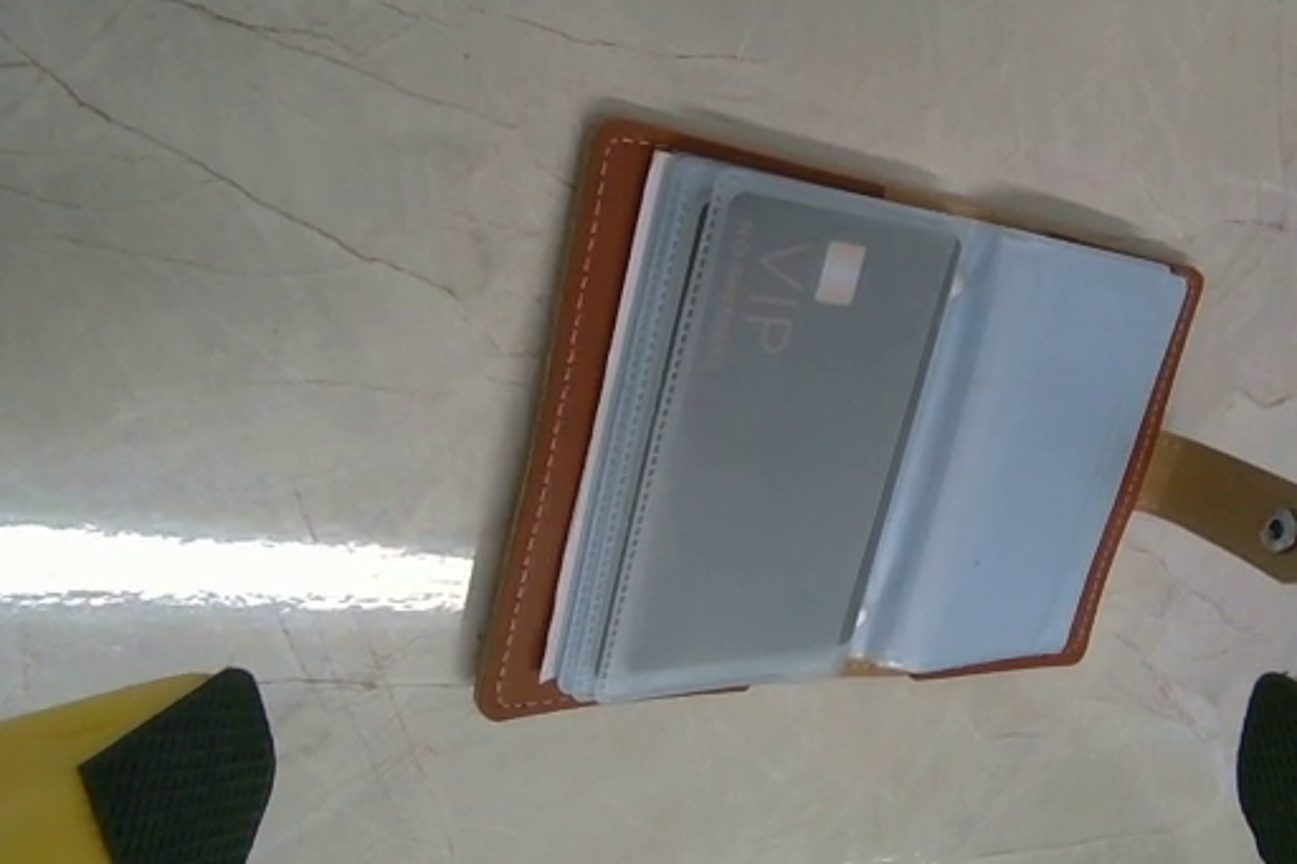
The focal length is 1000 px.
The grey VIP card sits 17.4 centimeters from the camera.
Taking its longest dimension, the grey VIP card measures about 8.7 centimeters.
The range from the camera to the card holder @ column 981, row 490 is 21.1 centimeters.
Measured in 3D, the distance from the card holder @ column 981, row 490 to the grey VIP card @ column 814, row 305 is 6.5 centimeters.
